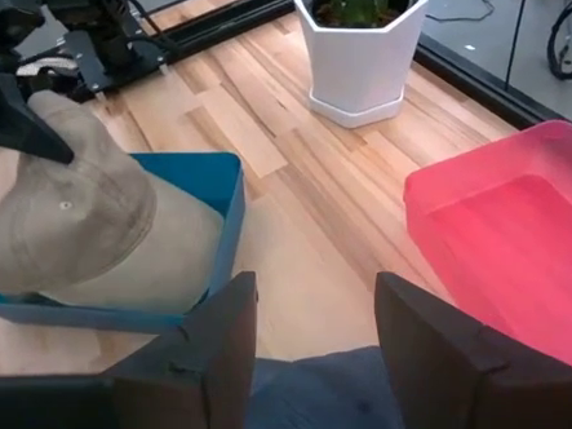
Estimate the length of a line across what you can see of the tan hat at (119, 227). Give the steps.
Actual size ≈ 17.9 cm
Opposite edges: (13, 187), (213, 263)
Size in the image = √((213 - 13)² + (263 - 187)²) = 214 px
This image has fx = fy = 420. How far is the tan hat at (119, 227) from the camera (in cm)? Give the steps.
Depth = focal length × actual size / size in the image = 420 × 17.9 / 214 = 35.1 cm
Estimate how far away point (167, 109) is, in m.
0.625
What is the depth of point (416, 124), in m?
0.537
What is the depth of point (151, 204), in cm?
37.1
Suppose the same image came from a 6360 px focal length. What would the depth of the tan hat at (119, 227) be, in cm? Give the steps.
Depth = focal length × actual size / size in the image = 6360 × 17.9 / 214 = 532.0 cm
